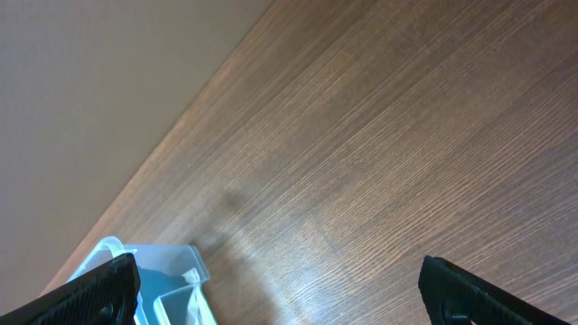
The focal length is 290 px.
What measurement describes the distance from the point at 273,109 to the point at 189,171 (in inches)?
7.16

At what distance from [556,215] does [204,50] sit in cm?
46.4

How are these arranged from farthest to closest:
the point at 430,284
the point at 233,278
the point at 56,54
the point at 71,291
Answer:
the point at 233,278 → the point at 56,54 → the point at 430,284 → the point at 71,291

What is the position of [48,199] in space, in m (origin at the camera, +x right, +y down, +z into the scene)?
(-0.400, 0.065, 0.487)

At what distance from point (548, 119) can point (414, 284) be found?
20.4 cm

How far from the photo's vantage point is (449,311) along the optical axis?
3.22 inches

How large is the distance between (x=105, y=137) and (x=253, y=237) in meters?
0.285

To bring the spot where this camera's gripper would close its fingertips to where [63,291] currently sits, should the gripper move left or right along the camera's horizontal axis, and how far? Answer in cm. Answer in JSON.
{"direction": "left", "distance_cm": 5.0}

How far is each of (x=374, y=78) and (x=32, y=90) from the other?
413 mm

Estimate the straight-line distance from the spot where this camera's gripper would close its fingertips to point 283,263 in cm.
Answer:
30.3

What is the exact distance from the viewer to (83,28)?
0.331m

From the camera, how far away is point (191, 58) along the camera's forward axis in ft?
1.455

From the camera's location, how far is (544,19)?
282 millimetres

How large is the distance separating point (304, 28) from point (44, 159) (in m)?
0.424

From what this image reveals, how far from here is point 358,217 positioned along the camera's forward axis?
0.343 m

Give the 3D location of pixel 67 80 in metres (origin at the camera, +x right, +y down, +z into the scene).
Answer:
(-0.274, -0.101, 0.363)

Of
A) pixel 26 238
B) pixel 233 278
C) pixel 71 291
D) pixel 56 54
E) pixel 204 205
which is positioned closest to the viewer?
pixel 71 291

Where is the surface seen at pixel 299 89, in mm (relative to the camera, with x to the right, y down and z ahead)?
(18, -99, 405)

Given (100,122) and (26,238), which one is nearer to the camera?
(100,122)

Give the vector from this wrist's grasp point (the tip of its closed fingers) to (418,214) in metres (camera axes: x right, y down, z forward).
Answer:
(0.142, 0.022, 0.217)

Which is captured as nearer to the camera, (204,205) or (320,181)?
(320,181)

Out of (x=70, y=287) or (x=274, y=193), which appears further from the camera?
(x=274, y=193)

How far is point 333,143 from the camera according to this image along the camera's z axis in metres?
0.370

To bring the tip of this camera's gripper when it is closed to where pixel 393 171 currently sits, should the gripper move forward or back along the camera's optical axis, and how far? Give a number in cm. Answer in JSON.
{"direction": "forward", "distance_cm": 23.5}

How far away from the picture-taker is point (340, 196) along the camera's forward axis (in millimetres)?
356

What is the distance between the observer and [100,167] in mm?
499

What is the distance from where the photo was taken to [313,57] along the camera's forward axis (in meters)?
0.401
